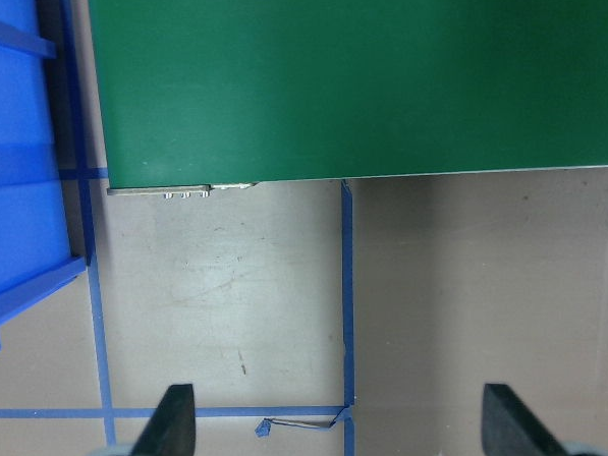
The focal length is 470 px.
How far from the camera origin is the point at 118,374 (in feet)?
1.521

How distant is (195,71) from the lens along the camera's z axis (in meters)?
0.344

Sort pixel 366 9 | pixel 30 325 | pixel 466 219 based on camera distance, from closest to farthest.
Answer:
pixel 366 9 < pixel 466 219 < pixel 30 325

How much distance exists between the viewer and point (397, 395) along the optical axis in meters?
0.460

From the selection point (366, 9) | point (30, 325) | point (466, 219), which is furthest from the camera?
point (30, 325)

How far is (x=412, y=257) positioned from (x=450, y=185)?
73mm

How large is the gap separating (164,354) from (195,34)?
11.57 inches

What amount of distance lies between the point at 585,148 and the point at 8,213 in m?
0.429

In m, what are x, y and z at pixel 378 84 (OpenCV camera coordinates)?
(0.054, -0.104, 0.342)

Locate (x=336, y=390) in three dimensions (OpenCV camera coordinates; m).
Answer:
(0.032, 0.158, 0.460)

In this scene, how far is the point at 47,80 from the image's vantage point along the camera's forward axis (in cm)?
41.5

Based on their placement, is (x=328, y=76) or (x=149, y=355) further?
(x=149, y=355)

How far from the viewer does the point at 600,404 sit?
456 millimetres

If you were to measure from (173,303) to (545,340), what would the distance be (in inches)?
13.91

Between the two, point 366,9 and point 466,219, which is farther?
point 466,219

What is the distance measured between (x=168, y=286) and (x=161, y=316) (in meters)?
0.030

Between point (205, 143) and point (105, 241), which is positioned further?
point (105, 241)

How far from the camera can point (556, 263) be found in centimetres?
43.2

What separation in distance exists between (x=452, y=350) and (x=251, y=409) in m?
0.204

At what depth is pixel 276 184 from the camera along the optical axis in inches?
16.80

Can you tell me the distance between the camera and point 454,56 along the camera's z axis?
1.107 feet

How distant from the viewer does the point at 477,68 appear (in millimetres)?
338

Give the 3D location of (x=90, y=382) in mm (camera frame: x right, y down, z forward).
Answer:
(-210, 152, 466)
